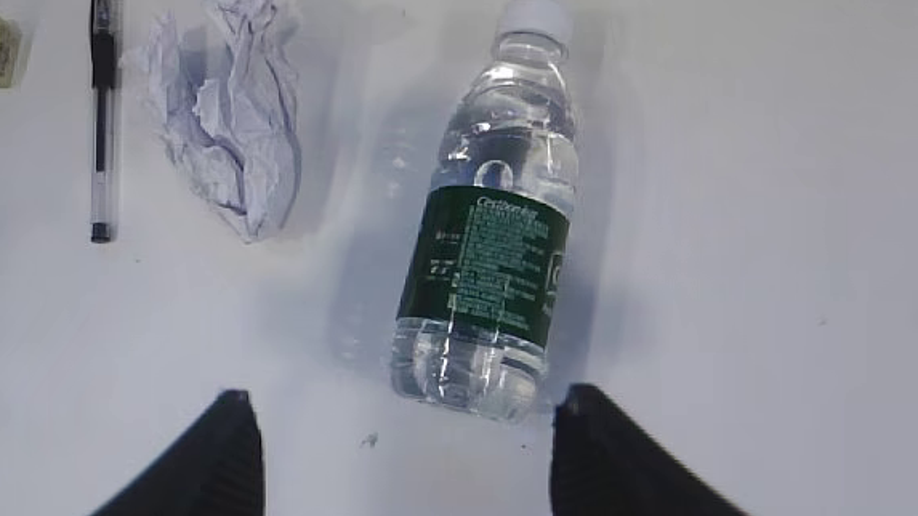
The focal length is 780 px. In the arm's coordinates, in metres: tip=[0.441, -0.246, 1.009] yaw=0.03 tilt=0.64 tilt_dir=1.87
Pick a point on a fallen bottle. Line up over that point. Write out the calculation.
Fallen bottle: at (495, 266)
Spot straight below the gripper: (487, 401)
Offset right in the image ≈ 0.005 m
Offset up in the image ≈ 0.050 m
Image right, in the arm's axes = (cos(yaw), sin(yaw)) = (cos(0.03), sin(0.03)) = (1.000, 0.030)
Image up, in the arm's axes = (-sin(yaw), cos(yaw)) = (-0.030, 1.000)
Move = offset right × image right + offset up × image up = 0.005 × (1.000, 0.030) + 0.050 × (-0.030, 1.000) = (0.004, 0.050) m
New position = tip + move = (0.441, -0.246) + (0.004, 0.050) = (0.445, -0.196) m
Distance to move = √(0.004² + 0.050²) = 0.050 m
Lined up before moving (within 0.02 m)? 0.050 ≥ 0.02, so no
